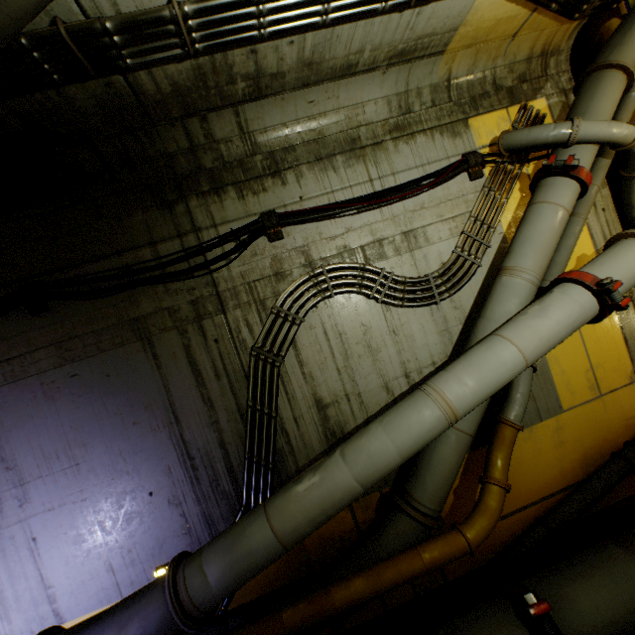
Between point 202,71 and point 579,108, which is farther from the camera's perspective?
point 579,108

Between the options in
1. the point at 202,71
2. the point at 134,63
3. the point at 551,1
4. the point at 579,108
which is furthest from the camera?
the point at 579,108

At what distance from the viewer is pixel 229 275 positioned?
414 centimetres

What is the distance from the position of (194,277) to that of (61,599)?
13.8 ft

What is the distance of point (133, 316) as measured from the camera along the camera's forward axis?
157 inches

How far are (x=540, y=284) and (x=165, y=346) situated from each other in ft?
16.5

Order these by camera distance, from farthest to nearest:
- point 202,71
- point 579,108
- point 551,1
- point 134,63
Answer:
point 579,108 → point 551,1 → point 202,71 → point 134,63

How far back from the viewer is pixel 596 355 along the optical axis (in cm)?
474

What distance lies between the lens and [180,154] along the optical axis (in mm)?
4031

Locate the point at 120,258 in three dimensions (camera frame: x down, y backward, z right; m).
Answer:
(-0.74, -3.99, -2.48)

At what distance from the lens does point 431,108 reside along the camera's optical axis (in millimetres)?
4531

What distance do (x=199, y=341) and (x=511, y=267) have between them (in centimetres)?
403

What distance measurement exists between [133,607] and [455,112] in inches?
272

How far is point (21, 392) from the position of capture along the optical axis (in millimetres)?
3820

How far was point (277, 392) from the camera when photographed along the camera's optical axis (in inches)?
161

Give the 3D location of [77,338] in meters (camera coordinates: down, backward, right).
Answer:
(0.26, -3.91, -2.95)

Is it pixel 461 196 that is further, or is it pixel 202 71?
pixel 461 196

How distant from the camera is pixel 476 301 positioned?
4539 millimetres

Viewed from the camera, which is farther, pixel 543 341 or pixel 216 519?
pixel 216 519

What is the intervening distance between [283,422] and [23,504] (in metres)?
3.20

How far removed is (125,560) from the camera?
3910mm

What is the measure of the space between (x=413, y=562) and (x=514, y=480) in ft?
7.38

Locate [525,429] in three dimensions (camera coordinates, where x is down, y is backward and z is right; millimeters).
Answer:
(1609, -4578, 2997)
